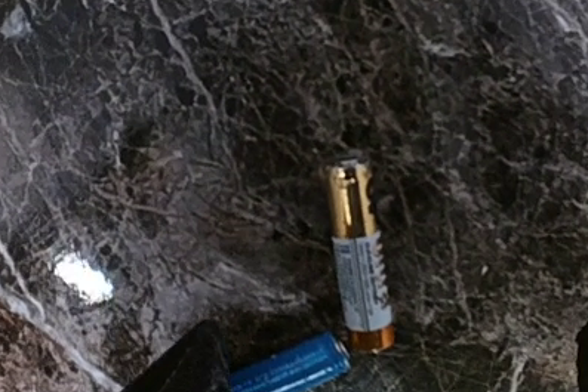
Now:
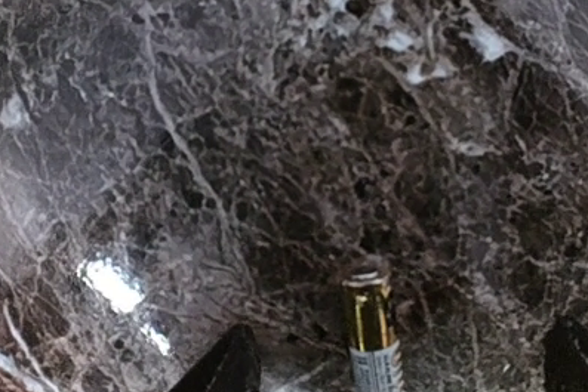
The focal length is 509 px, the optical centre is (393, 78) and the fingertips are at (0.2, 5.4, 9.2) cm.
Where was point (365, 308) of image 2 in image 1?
[348, 191]
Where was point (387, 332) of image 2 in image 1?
[368, 219]
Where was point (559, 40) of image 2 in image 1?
out of view
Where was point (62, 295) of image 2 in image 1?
[52, 201]
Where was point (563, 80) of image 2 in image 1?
out of view
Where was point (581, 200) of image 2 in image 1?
[546, 104]
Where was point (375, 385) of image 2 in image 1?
[357, 276]
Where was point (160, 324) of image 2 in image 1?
[148, 226]
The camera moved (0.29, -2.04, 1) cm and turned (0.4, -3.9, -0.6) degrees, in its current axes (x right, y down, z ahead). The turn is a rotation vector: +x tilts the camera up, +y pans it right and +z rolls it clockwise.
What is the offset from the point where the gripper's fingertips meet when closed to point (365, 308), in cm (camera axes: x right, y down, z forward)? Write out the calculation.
Same point in image 1: (348, 191)
Lens distortion: too large to triangulate
Estimated depth ≈ 9.0 cm
Right of the camera ≈ -0.5 cm
Down from the camera ≈ 4.4 cm
Offset = (right, down, depth) - fingertips = (-0.5, 4.4, 9.0) - (0.2, 5.4, 9.2) = (-0.7, -1.0, -0.2) cm
If I closed now, would that point be between the fingertips? maybe
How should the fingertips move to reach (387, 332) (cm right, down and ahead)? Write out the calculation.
Same point in image 1: (368, 219)
Lens distortion: too large to triangulate
Estimated depth ≈ 9.1 cm
Right of the camera ≈ -0.1 cm
Down from the camera ≈ 4.9 cm
Offset = (right, down, depth) - fingertips = (-0.1, 4.9, 9.1) - (0.2, 5.4, 9.2) = (-0.3, -0.5, -0.1) cm
If I closed now, would that point be between the fingertips? yes
